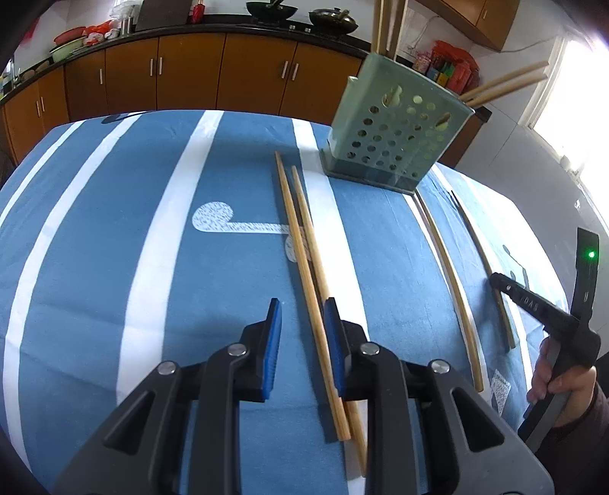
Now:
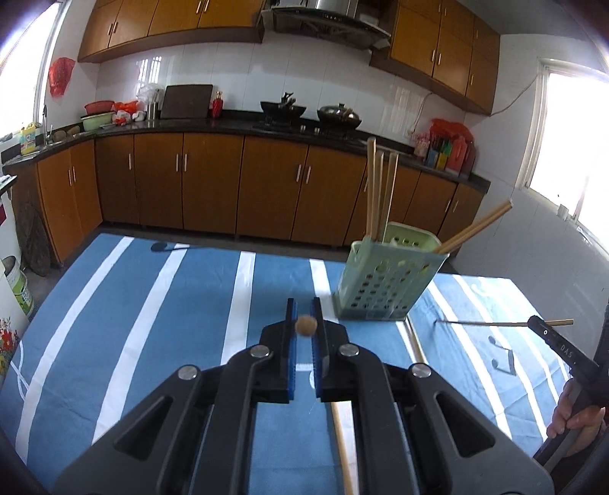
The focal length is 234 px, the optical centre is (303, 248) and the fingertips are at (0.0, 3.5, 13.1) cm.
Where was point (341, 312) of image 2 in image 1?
[333, 165]
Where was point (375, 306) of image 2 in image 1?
[378, 162]
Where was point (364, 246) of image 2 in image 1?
[367, 66]
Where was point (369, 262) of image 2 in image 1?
[375, 87]
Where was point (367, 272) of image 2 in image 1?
[371, 104]
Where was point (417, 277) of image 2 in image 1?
[434, 131]
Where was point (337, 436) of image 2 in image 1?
[318, 349]
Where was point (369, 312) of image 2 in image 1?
[370, 170]
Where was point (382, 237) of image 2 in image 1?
[393, 56]
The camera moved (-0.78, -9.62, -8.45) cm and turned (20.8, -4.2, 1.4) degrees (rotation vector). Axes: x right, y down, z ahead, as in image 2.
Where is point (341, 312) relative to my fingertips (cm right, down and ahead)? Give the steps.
Same point in image 1: (333, 165)
Lens distortion: too large to triangulate
Depth ≈ 34.2 cm
Right of the camera ≈ 5.7 cm
Down from the camera ≈ 9.6 cm
From the fingertips = (right, down, depth) - fingertips = (5.7, 9.6, 34.2) - (0.0, 3.5, 13.1) = (5.7, 6.1, 21.1) cm
Would the fingertips close on that exact spot? no
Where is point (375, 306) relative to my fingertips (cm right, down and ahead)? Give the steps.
Same point in image 1: (378, 162)
Lens distortion: too large to triangulate
Depth ≈ 33.9 cm
Right of the camera ≈ 10.9 cm
Down from the camera ≈ 8.9 cm
From the fingertips = (right, down, depth) - fingertips = (10.9, 8.9, 33.9) - (0.0, 3.5, 13.1) = (10.9, 5.4, 20.8) cm
Would the fingertips close on that exact spot? no
